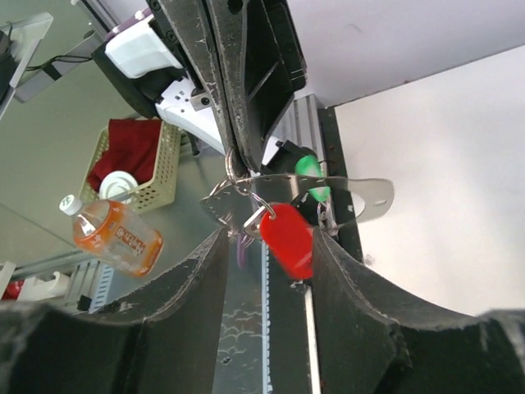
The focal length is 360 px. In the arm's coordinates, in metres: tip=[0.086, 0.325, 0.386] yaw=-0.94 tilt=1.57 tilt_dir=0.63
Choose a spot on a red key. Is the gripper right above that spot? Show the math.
Red key: pixel (285, 230)
Where the gripper would land: (392, 392)
Offset right in the image ≈ 0.004 m
Offset up in the image ≈ 0.008 m
Image right, in the arm's axes = (cos(yaw), sin(yaw)) = (cos(-0.94), sin(-0.94)) = (0.590, -0.808)
Image up, in the arm's axes = (-sin(yaw), cos(yaw)) = (0.808, 0.590)
Move = offset right · image right + offset up · image up = 0.004 · (0.590, -0.808) + 0.008 · (0.808, 0.590) = (0.009, 0.001) m
Target = tip + move = (0.086, 0.325) + (0.009, 0.001) = (0.095, 0.326) m
Distance to move = √(0.009² + 0.001²) = 0.009 m
Lined up (within 0.02 m)? 0.009 < 0.02, so yes
